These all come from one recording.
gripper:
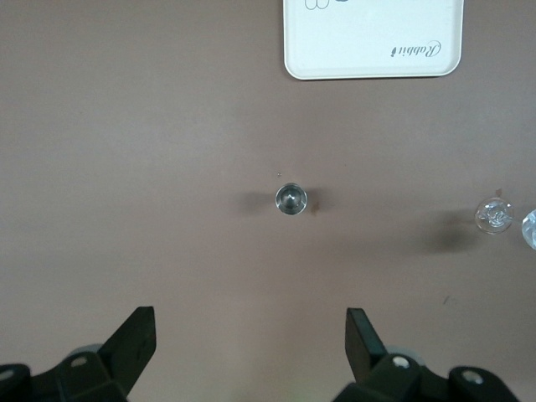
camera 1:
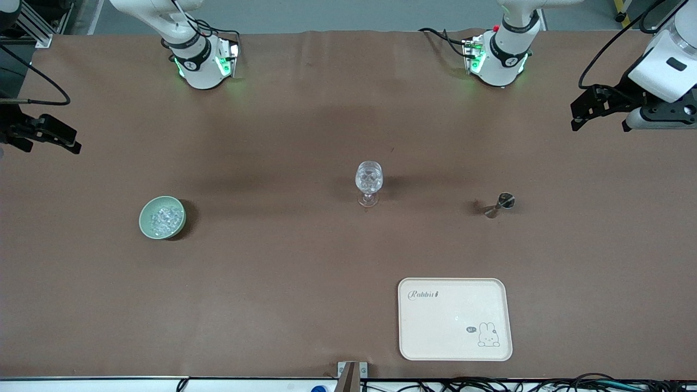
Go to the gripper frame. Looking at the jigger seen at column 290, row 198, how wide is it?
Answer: 5.5 cm
